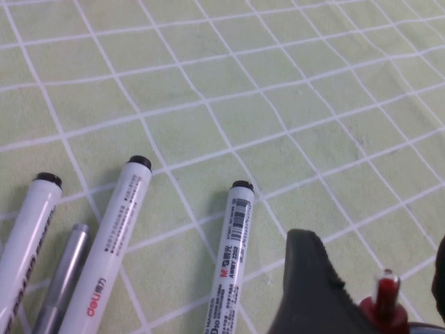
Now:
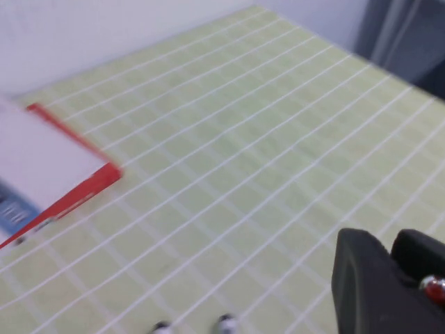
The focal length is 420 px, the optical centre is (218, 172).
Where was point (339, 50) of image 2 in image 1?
out of view
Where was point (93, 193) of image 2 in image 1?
out of view
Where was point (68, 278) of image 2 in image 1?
[26, 55]
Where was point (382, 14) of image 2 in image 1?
out of view
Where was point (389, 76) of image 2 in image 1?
out of view
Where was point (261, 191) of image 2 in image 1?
[338, 57]
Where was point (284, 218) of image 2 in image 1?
[363, 98]
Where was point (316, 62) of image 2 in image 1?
out of view
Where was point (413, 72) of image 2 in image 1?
out of view
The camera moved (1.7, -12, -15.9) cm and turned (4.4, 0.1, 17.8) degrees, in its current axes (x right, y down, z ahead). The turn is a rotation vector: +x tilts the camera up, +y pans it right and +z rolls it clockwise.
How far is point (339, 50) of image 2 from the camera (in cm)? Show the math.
Same point in image 1: out of view, so can't triangulate
Estimated depth ≈ 74.6 cm
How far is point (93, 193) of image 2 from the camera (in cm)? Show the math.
Same point in image 1: out of view, so can't triangulate
Estimated depth ≈ 49.6 cm
